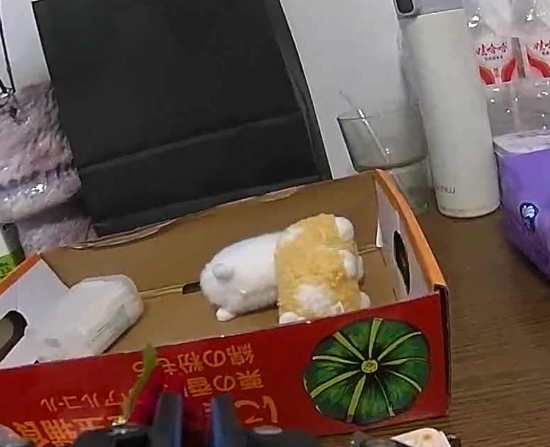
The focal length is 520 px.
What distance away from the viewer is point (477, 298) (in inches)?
13.14

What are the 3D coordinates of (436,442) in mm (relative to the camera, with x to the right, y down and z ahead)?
(64, 81, 181)

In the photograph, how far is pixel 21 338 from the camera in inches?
15.10

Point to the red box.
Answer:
(193, 388)

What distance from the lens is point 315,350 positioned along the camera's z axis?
22.4 cm

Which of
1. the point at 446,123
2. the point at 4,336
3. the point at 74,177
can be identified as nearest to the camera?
the point at 4,336

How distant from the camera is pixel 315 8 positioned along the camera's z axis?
555mm

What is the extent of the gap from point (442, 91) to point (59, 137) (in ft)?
1.358

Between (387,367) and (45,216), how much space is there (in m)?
0.472

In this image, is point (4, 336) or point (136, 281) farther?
point (136, 281)

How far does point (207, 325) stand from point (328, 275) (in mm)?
119

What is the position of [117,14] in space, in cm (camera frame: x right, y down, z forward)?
(-15.2, -21.7, 48.7)

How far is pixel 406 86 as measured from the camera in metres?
0.567

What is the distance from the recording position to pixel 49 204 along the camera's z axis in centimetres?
55.5

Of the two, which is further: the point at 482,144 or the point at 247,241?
the point at 482,144

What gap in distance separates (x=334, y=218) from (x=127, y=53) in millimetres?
280

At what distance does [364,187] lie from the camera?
431mm

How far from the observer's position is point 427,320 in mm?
218
